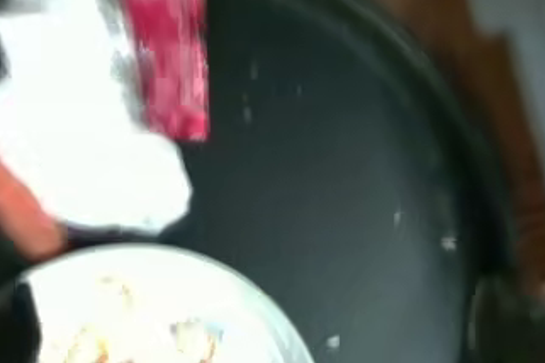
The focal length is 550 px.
Suppose a robot drags the red wrapper at (153, 0) a little to the left. Relative to the image, is that toward the centre or away from the centre?
[a] toward the centre
[b] away from the centre
[b] away from the centre
A card covers exactly one half of the image, right or left. Which half must it be if the red wrapper at (153, 0) is hidden?
[a] right
[b] left
[b] left
To centre the round black tray at (360, 146), which direction would be counterproductive to pan, left or right?
[a] left
[b] right
[a] left
